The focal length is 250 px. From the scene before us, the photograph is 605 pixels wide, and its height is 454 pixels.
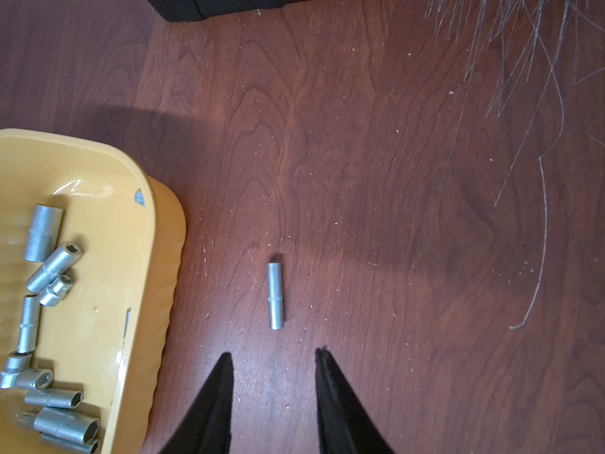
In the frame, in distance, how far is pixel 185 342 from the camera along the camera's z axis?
0.202 metres

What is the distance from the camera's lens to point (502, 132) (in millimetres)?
197

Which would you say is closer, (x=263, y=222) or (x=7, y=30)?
(x=263, y=222)

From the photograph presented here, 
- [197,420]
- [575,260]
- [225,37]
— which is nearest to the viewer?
[197,420]

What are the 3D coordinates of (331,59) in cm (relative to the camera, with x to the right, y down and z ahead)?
(2.3, -12.7, 20.9)

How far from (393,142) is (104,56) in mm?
274

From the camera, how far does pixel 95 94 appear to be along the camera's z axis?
0.222m

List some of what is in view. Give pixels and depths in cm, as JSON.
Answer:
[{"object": "box", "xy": [162, 255], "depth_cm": 16.3}]

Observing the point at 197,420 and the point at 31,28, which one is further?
the point at 31,28

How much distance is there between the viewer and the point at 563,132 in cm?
19.4

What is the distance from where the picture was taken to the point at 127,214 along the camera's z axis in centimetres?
20.9

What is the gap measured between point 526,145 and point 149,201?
260 millimetres

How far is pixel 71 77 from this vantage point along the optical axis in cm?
22.5

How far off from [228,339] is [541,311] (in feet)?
0.731

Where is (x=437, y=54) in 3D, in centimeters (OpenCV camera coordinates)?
(10.2, -12.3, 20.3)

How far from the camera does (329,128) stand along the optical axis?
20.6cm

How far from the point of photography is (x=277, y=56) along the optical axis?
0.213 meters

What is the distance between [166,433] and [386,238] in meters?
0.226
